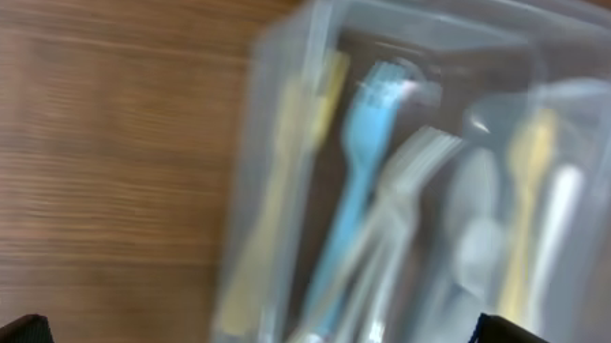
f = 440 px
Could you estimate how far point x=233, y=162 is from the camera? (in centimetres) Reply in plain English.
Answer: From the viewpoint of this photo, point x=233, y=162 is 22.9cm away.
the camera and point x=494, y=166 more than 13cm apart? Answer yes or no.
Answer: Yes
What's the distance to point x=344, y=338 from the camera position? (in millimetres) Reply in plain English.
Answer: Point x=344, y=338 lies at roughly 279mm from the camera.
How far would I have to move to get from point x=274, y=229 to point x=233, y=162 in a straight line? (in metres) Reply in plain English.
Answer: Straight-line distance, point x=274, y=229 to point x=233, y=162: 0.045m.
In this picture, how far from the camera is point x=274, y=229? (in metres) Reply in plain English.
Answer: From the lens, point x=274, y=229 is about 0.246m away.
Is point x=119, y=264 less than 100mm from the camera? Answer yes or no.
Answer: No
